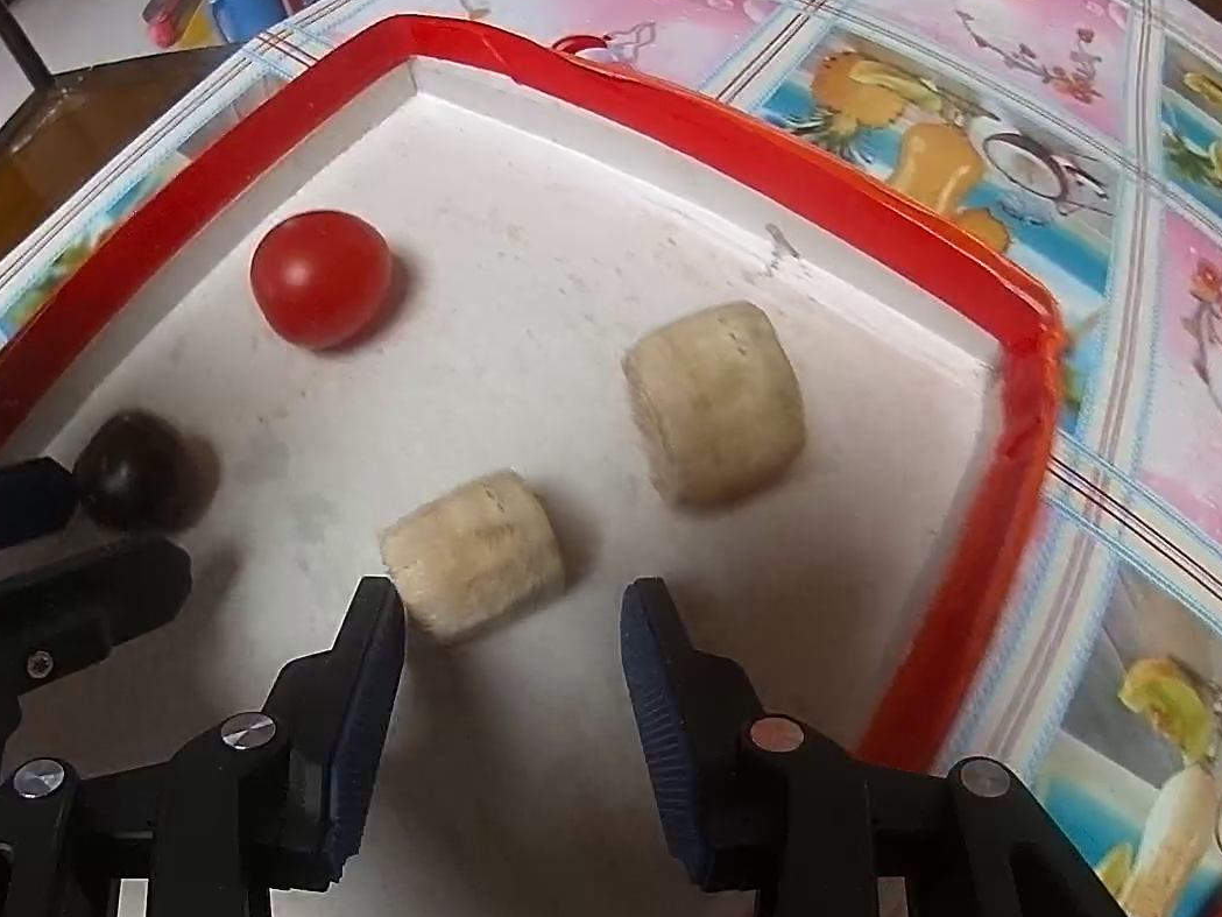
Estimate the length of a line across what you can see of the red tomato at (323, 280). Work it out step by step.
True span ≈ 3.2 cm
Opposite edges: (268, 325), (381, 234)
Span in pixels = √((381 - 268)² + (325 - 234)²) = 145 px
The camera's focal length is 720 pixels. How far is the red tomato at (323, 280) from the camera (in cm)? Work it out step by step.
Depth = focal length × true span / span in pixels = 720 × 3.2 / 145 = 15.9 cm
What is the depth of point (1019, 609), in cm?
11.7
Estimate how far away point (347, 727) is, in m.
0.080
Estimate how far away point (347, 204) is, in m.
0.188
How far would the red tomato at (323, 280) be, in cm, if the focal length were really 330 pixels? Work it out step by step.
Depth = focal length × true span / span in pixels = 330 × 3.2 / 145 = 7.3 cm
